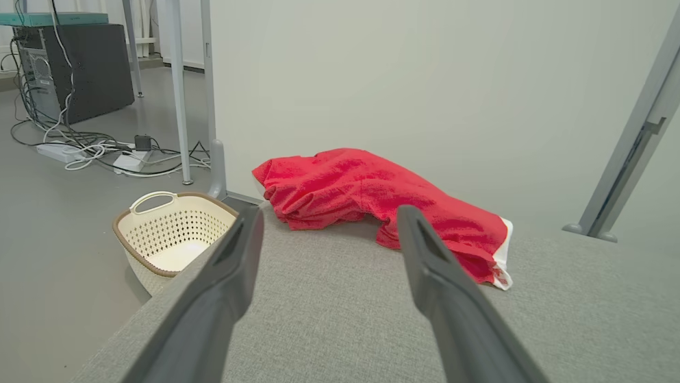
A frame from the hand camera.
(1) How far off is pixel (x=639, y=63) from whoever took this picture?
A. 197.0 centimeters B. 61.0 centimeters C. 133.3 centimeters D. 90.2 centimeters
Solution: B.
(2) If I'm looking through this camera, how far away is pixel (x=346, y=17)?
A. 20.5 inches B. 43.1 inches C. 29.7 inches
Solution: C.
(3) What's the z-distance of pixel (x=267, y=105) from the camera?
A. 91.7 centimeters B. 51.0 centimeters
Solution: A.
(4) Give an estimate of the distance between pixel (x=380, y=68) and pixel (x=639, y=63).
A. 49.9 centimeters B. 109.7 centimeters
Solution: A.
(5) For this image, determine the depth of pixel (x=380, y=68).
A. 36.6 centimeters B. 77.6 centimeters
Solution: B.
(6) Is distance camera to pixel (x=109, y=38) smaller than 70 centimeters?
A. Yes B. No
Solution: B.
